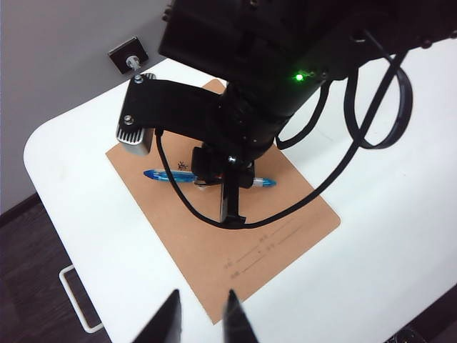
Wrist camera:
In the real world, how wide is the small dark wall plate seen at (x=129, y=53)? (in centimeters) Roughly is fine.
9cm
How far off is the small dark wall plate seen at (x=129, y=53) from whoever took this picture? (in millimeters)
879mm
